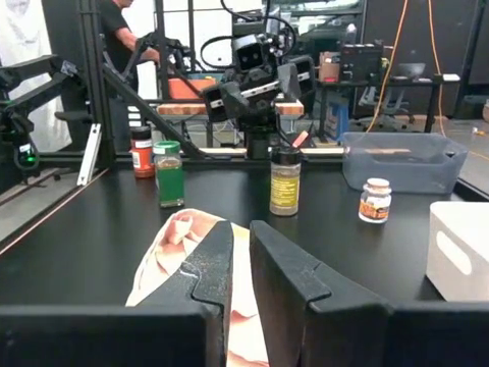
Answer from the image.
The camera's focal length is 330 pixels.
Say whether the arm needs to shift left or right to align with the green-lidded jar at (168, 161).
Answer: Left.
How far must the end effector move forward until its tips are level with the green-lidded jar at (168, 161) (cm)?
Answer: Approx. 42.7 cm.
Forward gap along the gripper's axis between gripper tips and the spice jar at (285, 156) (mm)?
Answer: Approx. 388 mm.
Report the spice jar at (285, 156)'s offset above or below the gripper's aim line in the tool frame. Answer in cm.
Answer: Down: 8.8 cm.
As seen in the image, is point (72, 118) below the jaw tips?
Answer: No.
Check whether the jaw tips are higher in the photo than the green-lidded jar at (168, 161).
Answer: No.
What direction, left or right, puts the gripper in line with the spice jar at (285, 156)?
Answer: Right.
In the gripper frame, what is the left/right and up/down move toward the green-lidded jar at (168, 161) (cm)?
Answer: Left: 8.9 cm and down: 10.8 cm.
